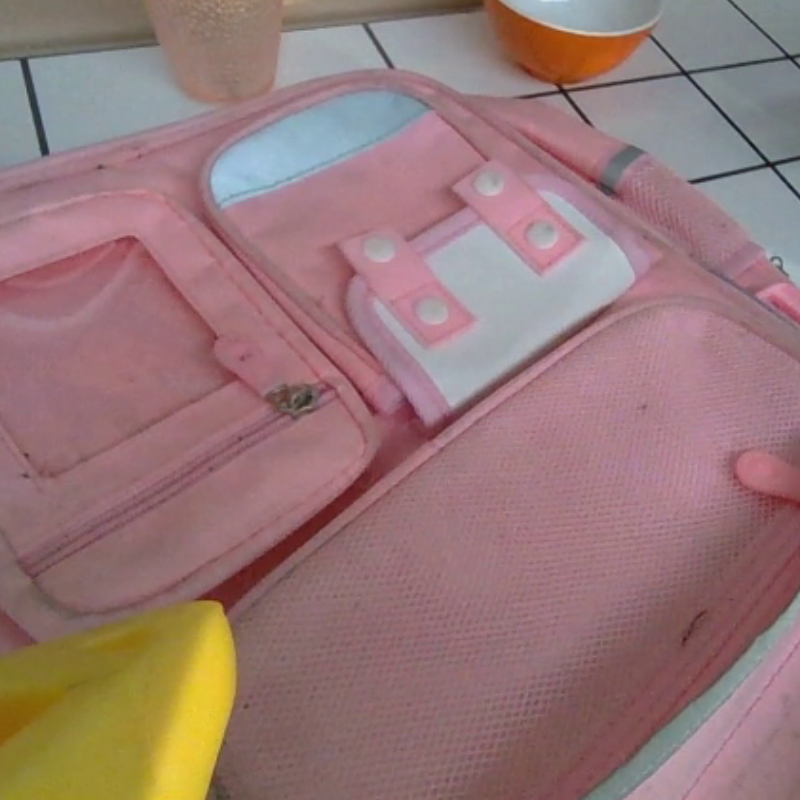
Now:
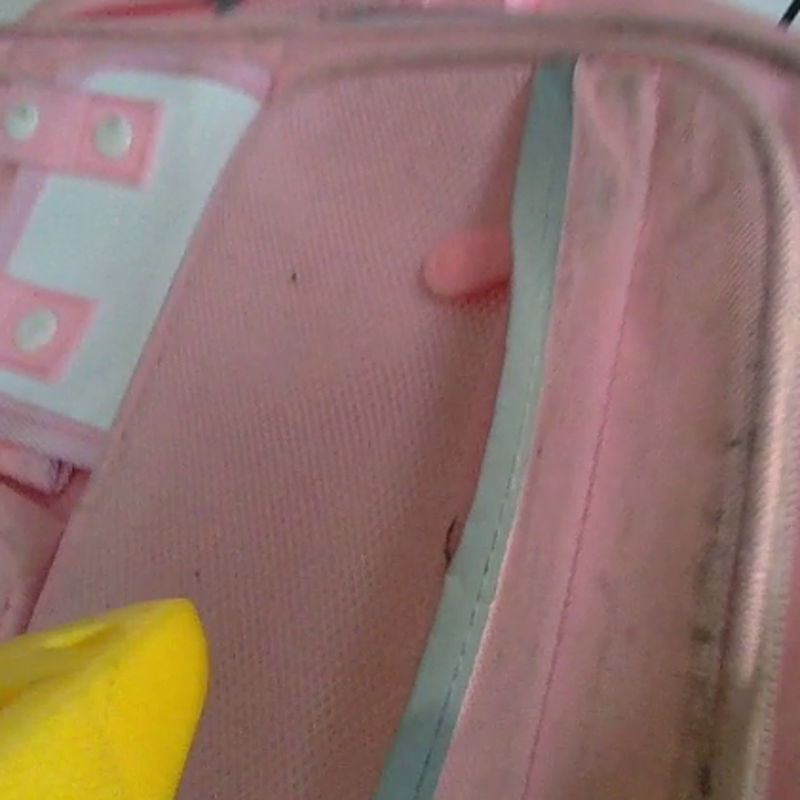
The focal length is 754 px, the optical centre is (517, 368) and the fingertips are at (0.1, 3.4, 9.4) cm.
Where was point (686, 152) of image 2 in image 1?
out of view
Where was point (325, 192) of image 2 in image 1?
[687, 373]
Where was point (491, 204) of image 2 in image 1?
[797, 452]
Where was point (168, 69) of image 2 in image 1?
[598, 223]
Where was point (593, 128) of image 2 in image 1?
out of view
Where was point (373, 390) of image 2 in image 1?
[674, 505]
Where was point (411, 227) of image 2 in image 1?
[736, 430]
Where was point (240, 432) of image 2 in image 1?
[572, 473]
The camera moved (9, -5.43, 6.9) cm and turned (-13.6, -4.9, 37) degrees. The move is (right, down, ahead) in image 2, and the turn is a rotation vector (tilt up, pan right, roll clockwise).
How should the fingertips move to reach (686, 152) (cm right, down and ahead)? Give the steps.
Match in image 1: out of view, so can't triangulate
Depth: about 14.1 cm
Right of the camera = (x - centre x) * depth / focal length = (686 - 517) * 14.1 / 754 = 3.2 cm
Down from the camera = (y - centre y) * depth / focal length = (152 - 368) * 14.1 / 754 = -4.0 cm
From the fingertips = (right, down, depth) - fingertips = (3.2, -4.0, 14.1) - (0.1, 3.4, 9.4) = (3.1, -7.4, 4.7) cm
Between the fingers? no
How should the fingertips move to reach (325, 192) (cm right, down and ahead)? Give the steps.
Match in image 1: (687, 373)
Lens distortion: small
Corrected for the turn = (687, 373) rotated by (13.6, 4.9, -37) degrees = (669, 68)
Shift in x = 669 - 325 = 344 px
Pixels from centre = 669 - 517 = 152 px
Depth = (focal length * move right - pixels from centre * move ahead) / shift = (754 * 9 - 152 * 6.9) / 344 = (6786 - 1048.8) / 344 = 5737.2 / 344 = 16.7 cm
Right of the camera = (x - centre x) * depth / focal length = (325 - 517) * 16.7 / 754 = -4.3 cm
Down from the camera = (y - centre y) * depth / focal length = (192 - 368) * 16.7 / 754 = -3.9 cm
From the fingertips = (right, down, depth) - fingertips = (-4.3, -3.9, 16.7) - (0.1, 3.4, 9.4) = (-4.4, -7.3, 7.3) cm
Between the fingers? no
